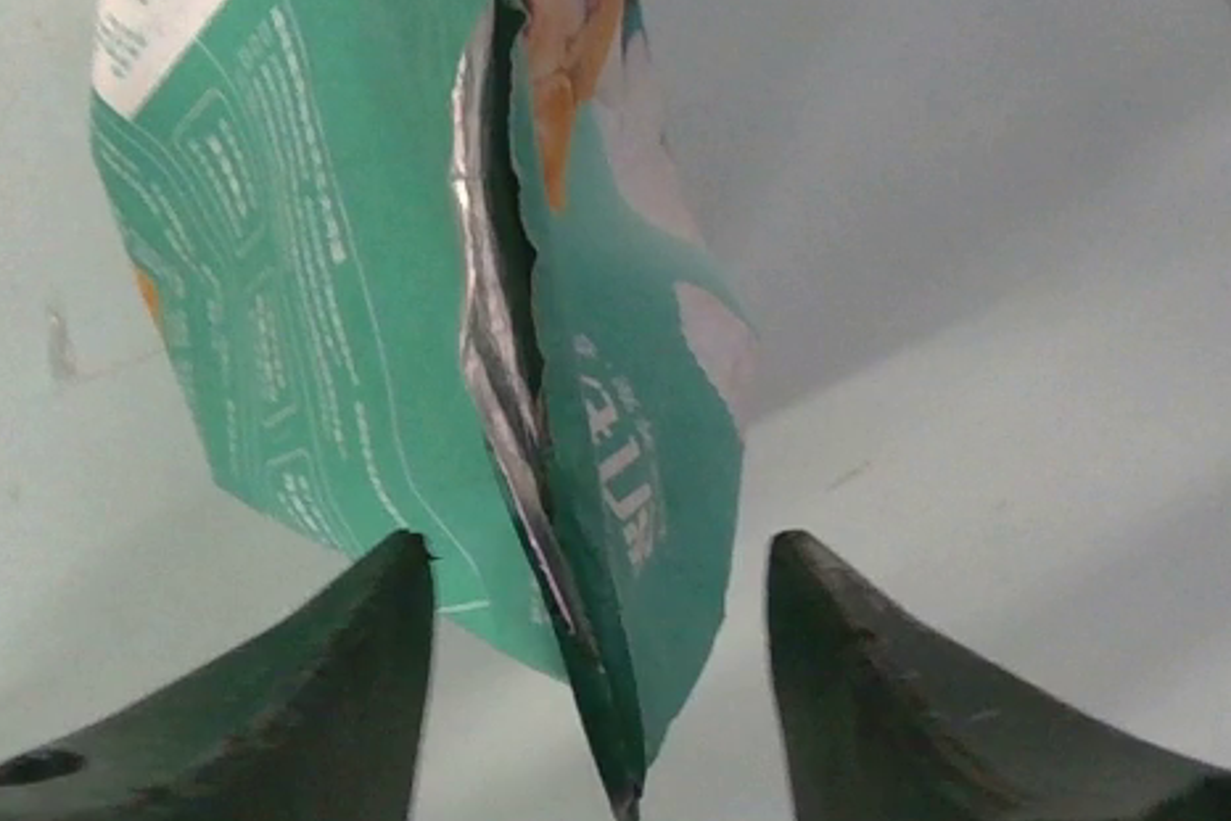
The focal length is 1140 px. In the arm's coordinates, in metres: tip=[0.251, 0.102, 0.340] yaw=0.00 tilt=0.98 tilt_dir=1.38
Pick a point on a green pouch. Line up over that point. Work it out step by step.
Green pouch: at (540, 339)
Going straight down, the gripper lands at: (571, 550)
Gap right in the picture ≈ -0.006 m
Gap up in the picture ≈ 0.030 m
Picture right, in the arm's axes = (cos(yaw), sin(yaw)) = (cos(0.00), sin(0.00)) = (1.000, 0.000)
Picture up, in the arm's axes = (-sin(yaw), cos(yaw)) = (0.000, 1.000)
Move = gap right × picture right + gap up × picture up = -0.006 × (1.000, 0.000) + 0.030 × (0.000, 1.000) = (-0.006, 0.030) m
Goal = tip + move = (0.251, 0.102) + (-0.006, 0.030) = (0.245, 0.132) m
Length of the move = √((-0.006)² + 0.030²) = 0.031 m
Lined up to begin with (within 0.02 m)? 0.031 ≥ 0.02, so no
